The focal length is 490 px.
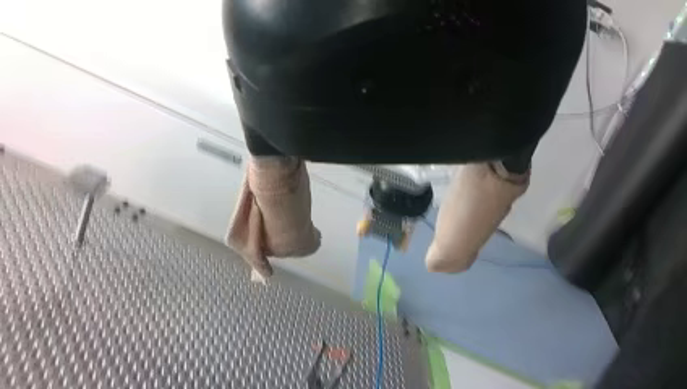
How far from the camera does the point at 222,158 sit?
126.8 cm

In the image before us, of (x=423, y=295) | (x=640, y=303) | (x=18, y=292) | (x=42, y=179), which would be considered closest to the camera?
(x=18, y=292)

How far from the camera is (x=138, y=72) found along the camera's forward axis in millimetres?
1338

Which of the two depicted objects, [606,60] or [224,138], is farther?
[606,60]

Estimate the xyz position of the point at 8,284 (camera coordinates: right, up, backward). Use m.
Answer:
(-0.395, -0.087, -0.572)

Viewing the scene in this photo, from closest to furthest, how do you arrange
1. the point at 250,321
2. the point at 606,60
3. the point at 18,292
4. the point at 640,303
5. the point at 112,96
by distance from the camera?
the point at 18,292 → the point at 250,321 → the point at 640,303 → the point at 112,96 → the point at 606,60

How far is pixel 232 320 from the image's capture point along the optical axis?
69.6cm

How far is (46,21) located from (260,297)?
1.121 meters

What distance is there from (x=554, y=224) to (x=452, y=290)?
2.042ft

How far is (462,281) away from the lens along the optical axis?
1.117 meters

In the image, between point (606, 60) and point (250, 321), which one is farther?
point (606, 60)

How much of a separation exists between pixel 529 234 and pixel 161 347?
1.269m

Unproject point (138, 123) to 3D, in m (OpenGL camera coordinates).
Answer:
(-0.526, 0.214, -1.236)

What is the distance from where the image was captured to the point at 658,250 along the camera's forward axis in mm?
1149

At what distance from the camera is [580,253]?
50.58 inches

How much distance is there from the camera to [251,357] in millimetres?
648

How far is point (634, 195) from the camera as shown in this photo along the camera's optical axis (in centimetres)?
120.9

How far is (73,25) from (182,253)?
0.977 m

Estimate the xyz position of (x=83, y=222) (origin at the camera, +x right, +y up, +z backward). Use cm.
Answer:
(-36.6, -1.8, -68.2)

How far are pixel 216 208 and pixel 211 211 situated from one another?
0.016 meters

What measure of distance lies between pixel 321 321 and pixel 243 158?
0.619 metres

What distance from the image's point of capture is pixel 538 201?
5.039 feet

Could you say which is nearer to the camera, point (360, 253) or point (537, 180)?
point (360, 253)
